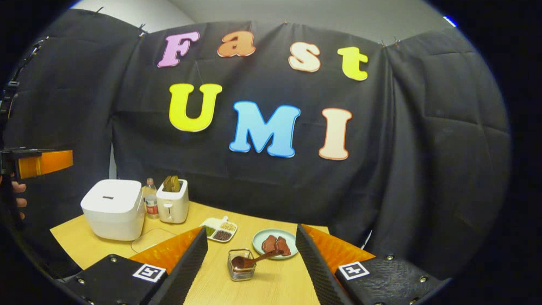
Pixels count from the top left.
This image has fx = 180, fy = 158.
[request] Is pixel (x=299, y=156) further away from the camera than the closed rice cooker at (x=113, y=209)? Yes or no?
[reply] yes
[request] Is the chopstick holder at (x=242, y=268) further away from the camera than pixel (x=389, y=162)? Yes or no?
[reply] no
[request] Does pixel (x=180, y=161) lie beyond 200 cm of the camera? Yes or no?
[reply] no
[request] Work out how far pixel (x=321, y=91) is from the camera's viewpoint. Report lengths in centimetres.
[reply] roughly 87.0 cm
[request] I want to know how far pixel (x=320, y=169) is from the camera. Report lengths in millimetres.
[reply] roughly 886 mm
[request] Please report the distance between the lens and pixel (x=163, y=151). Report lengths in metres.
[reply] roughly 0.897 m
